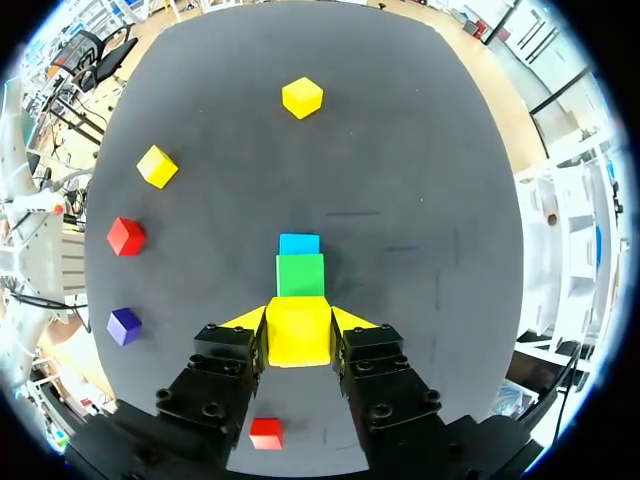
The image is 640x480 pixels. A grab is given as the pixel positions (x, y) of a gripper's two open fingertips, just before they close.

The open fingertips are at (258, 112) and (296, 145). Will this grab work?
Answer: No

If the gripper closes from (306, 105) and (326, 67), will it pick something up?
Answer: No

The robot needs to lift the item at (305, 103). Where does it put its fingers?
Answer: [[270, 92], [334, 114]]

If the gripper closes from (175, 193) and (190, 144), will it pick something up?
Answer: No

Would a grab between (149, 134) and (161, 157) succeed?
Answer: No

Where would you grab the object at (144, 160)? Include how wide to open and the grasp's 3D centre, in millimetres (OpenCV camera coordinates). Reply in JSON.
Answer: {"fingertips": [[142, 193], [182, 145]], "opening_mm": 71, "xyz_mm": [-159, -70, 184]}

